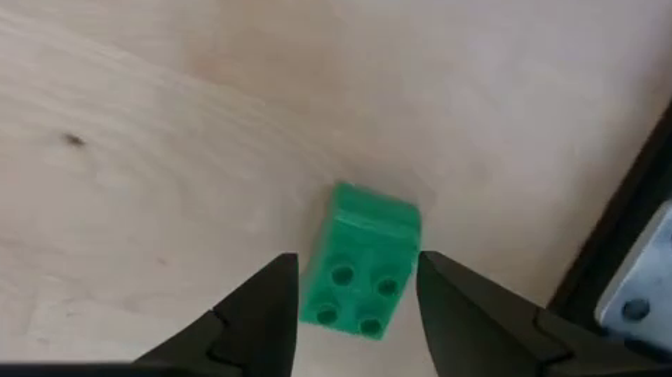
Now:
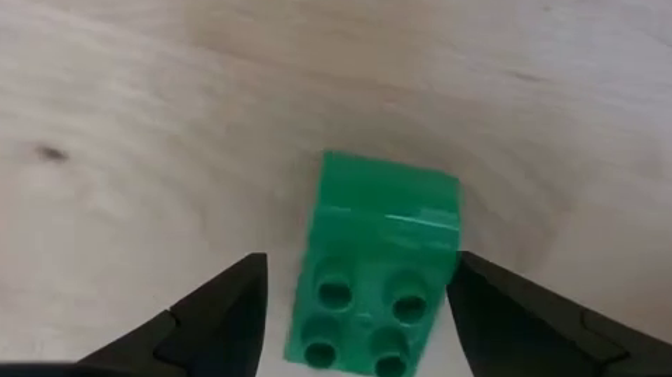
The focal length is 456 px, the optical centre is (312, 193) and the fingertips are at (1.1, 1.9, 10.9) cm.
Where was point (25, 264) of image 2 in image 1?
[42, 224]
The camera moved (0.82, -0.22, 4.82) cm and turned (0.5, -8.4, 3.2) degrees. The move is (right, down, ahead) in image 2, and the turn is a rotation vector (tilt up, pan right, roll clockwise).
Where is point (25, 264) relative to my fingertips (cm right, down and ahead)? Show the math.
Same point in image 1: (42, 224)
Lens distortion: small
Corrected for the turn = (42, 224) rotated by (-0.5, 8.4, -3.2) degrees = (127, 238)
Parallax in x = 127 - 25 = 102 px
Pixels from centre = 127 - 312 = -185 px
Depth = (focal length * move right - pixels from centre * move ahead) / parallax = (456 * 0.82 - (-185) * 4.82) / 102 = (373.92 - (-891.7)) / 102 = 1265.62 / 102 = 12.4 cm
Right of the camera = (x - centre x) * depth / focal length = (25 - 312) * 12.4 / 456 = -7.8 cm
Down from the camera = (y - centre y) * depth / focal length = (264 - 193) * 12.4 / 456 = 1.9 cm
Offset = (right, down, depth) - fingertips = (-7.8, 1.9, 12.4) - (1.1, 1.9, 10.9) = (-8.9, 0.0, 1.5) cm
Between the fingers? no
